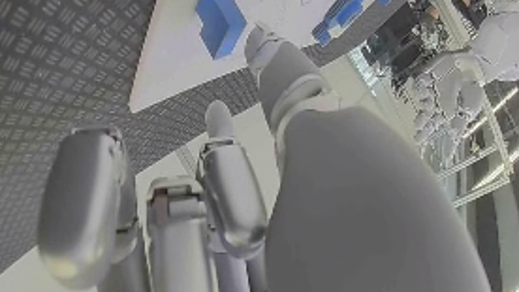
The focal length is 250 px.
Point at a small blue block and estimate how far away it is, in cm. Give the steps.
Location: (219, 17)
Endpoints: (202, 27), (238, 9)
Size in the image = √((238 - 202)² + (27 - 9)²) = 40 px
Actual size ≈ 1.9 cm
Distance = focal length × actual size / size in the image = 250 × 1.9 / 40 = 11.9 cm
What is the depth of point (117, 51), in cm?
10.9
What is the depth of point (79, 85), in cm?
10.3
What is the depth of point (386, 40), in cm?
200.3
